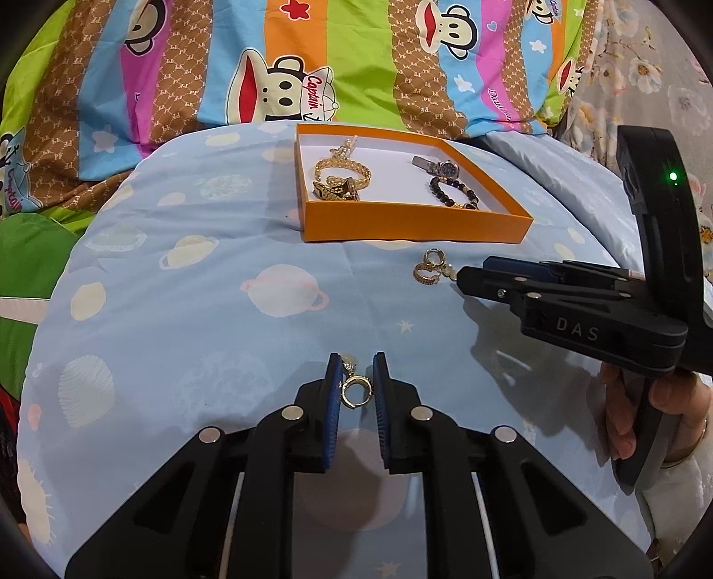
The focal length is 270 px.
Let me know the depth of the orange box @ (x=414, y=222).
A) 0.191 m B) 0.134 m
A
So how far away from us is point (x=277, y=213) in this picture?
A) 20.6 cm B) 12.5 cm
A
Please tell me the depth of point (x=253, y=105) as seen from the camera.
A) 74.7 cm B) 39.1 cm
B
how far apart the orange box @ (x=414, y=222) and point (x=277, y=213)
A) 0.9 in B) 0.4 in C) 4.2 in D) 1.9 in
C
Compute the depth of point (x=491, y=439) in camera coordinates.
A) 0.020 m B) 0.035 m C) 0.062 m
C
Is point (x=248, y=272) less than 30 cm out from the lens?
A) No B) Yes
B
